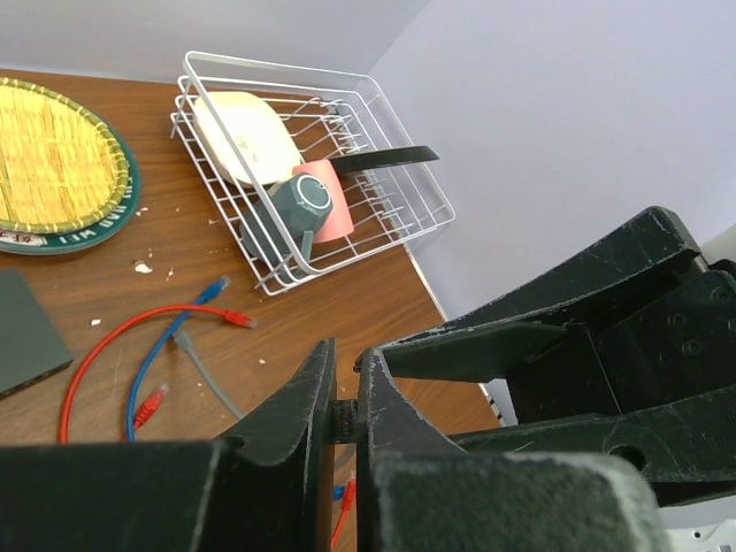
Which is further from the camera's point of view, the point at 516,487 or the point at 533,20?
the point at 533,20

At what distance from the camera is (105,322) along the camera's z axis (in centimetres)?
45.0

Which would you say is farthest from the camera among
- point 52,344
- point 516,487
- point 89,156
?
point 89,156

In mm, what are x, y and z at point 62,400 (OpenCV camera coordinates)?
(-282, 109, 400)

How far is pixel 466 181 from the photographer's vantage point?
805 millimetres

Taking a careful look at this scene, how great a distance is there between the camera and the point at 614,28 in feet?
2.025

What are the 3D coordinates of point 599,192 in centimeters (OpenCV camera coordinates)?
(34.1, -13.2, 67.6)

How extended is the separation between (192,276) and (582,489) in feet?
1.818

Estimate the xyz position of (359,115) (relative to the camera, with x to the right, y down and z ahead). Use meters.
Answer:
(-0.032, -0.321, 0.876)

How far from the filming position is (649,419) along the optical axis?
0.129 meters

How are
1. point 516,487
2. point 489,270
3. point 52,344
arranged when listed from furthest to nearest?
1. point 489,270
2. point 52,344
3. point 516,487

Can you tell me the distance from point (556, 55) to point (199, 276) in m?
0.602

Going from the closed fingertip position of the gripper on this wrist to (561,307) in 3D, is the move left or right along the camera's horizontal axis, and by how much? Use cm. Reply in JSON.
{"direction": "right", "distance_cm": 7.4}

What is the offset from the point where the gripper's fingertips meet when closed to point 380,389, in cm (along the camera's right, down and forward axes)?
(0.9, 0.0, -4.7)

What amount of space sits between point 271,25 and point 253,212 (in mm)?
304

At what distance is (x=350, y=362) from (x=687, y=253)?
526 millimetres

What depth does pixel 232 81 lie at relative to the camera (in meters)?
0.614

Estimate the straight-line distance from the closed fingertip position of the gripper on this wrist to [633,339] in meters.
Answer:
0.101

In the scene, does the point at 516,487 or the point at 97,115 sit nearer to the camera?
the point at 516,487

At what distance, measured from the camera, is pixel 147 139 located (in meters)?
0.572

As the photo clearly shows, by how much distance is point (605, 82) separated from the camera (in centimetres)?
63.9

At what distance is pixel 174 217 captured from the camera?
0.549 meters

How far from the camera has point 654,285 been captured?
15.5cm

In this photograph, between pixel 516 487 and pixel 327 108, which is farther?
pixel 327 108

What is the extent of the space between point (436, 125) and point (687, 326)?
731mm

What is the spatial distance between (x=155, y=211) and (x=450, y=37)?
55.9 centimetres

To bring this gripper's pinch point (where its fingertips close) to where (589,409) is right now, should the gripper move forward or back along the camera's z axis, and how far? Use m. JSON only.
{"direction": "forward", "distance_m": 0.021}
